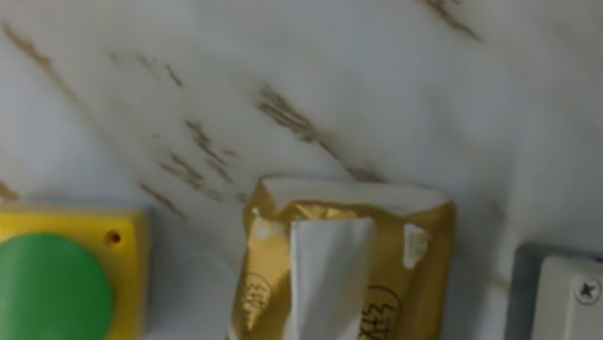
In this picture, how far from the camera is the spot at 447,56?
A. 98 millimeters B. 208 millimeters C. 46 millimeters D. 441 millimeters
D

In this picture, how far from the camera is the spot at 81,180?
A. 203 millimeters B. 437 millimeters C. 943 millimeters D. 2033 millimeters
B

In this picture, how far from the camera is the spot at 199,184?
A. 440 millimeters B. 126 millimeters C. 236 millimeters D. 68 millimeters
A

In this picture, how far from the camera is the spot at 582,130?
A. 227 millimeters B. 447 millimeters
B

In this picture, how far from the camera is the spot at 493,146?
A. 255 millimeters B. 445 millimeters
B

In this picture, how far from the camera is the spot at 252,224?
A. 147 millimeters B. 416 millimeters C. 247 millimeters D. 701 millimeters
B

